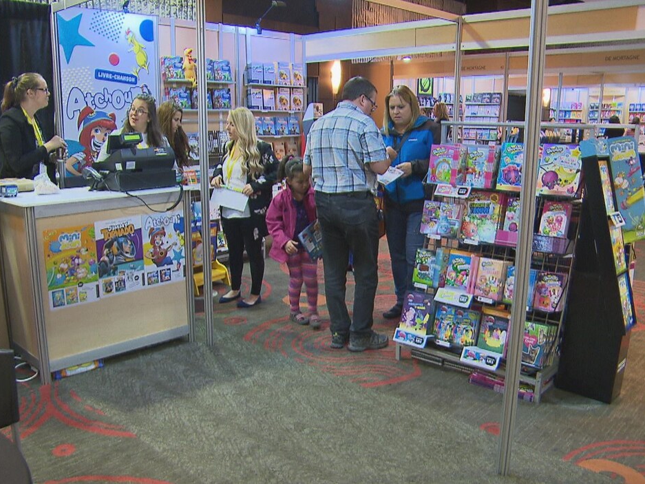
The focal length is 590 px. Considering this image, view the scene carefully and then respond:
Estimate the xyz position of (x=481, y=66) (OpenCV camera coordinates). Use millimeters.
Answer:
(2783, -3089, 10627)

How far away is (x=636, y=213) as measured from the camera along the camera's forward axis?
321cm

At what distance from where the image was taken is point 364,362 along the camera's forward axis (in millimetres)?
3568

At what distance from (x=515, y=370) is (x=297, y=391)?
1.22m

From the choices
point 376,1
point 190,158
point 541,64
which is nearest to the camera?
point 541,64

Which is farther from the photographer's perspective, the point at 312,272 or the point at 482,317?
the point at 312,272

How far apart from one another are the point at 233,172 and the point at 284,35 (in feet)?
11.1

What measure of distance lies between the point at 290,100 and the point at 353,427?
4991 mm

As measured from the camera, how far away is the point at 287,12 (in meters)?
11.1

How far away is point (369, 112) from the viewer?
3.52 m

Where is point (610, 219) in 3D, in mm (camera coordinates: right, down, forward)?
(1400, -108, 2996)

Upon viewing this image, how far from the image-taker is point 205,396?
3.07 m

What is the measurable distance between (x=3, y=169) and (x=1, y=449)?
9.49 ft

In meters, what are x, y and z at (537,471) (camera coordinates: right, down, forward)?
(0.88, 0.94, 2.49)

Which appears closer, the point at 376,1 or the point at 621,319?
the point at 621,319

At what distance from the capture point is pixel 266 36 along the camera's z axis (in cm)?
688

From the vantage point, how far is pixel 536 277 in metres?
3.13

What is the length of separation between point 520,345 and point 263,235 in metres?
2.51

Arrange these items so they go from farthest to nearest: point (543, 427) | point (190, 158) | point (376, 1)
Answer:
point (190, 158)
point (376, 1)
point (543, 427)

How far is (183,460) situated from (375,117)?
11.6 meters

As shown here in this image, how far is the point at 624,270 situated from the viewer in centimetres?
313

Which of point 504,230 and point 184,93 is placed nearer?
point 504,230

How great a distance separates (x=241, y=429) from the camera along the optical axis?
275 cm
